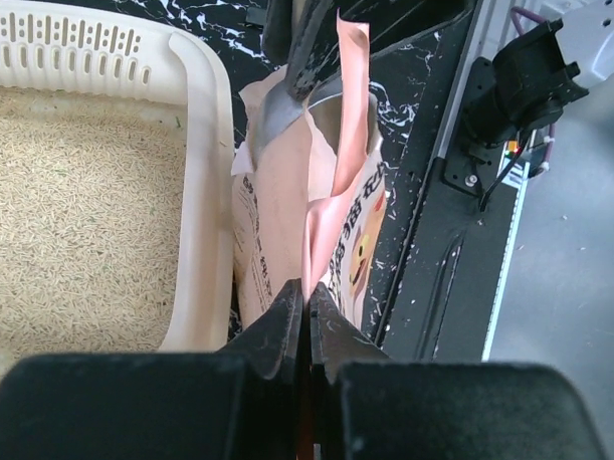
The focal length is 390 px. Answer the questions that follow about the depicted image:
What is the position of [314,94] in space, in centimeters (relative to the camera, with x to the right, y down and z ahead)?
(0.3, -6.2, 18.0)

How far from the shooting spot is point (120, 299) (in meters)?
0.365

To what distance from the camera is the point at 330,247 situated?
13.3 centimetres

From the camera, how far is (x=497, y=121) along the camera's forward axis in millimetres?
462

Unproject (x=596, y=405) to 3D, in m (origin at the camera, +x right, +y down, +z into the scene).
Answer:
(0.348, 0.211, 0.460)

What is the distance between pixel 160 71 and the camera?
34.7 cm

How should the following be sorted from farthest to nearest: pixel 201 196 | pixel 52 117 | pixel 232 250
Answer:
pixel 52 117, pixel 232 250, pixel 201 196

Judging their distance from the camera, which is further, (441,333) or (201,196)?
(441,333)

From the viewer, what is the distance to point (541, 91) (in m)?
0.381

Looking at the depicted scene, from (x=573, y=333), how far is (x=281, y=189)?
47.4 cm

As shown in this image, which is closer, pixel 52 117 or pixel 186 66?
pixel 186 66

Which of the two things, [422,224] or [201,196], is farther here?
[422,224]

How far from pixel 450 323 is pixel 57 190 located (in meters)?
0.433

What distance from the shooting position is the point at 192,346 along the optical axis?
0.834 ft

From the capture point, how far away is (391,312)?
1.429ft

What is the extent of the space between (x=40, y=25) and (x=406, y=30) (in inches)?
12.97

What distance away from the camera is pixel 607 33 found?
0.340 metres

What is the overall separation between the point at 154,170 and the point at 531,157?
0.476m

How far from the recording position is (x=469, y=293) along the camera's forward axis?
45.7 cm

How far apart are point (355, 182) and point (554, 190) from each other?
19.54 inches

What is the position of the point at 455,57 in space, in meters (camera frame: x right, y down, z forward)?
(0.208, -0.241, 0.547)

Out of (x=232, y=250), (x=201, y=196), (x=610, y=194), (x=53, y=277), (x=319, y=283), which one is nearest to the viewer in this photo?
(x=319, y=283)

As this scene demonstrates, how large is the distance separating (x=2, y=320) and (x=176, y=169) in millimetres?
208
